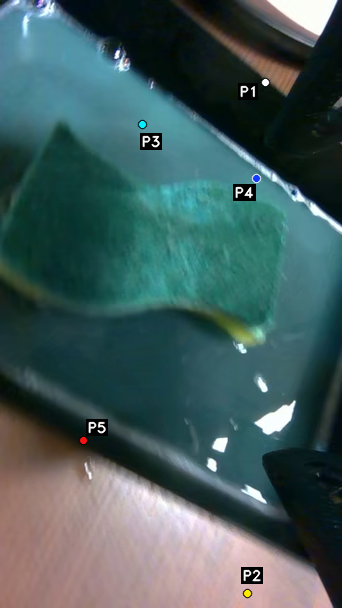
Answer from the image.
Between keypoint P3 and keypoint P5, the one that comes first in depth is keypoint P5.
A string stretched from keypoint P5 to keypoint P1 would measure 0.19 metres.
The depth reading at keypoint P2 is 0.13 metres.
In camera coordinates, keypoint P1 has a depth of 0.15 metres.
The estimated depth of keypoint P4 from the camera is 0.19 metres.
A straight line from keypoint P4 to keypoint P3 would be 0.07 metres long.
